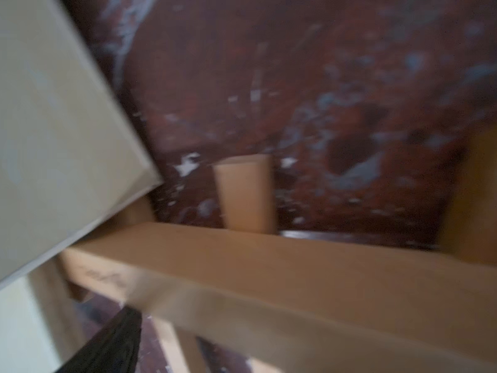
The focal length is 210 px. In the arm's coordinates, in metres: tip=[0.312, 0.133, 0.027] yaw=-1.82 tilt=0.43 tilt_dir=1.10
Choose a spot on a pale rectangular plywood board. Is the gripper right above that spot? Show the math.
Pale rectangular plywood board: at (44, 161)
Spot straight below the gripper: (248, 270)
Error right in the image ≈ -0.078 m
Error up in the image ≈ 0.060 m
Image right, in the arm's axes = (cos(yaw), sin(yaw)) = (cos(-1.82), sin(-1.82)) = (-0.247, -0.969)
Image up, in the arm's axes = (-sin(yaw), cos(yaw)) = (0.969, -0.247)
Move = error right * image right + error up * image up = -0.078 * (-0.247, -0.969) + 0.060 * (0.969, -0.247) = (0.077, 0.061) m
Goal = tip + move = (0.312, 0.133) + (0.077, 0.061) = (0.389, 0.194) m
Length of the move = sqrt(0.077^2 + 0.061^2) = 0.098 m
Lined up (within 0.02 m)? 0.098 >= 0.02, so no
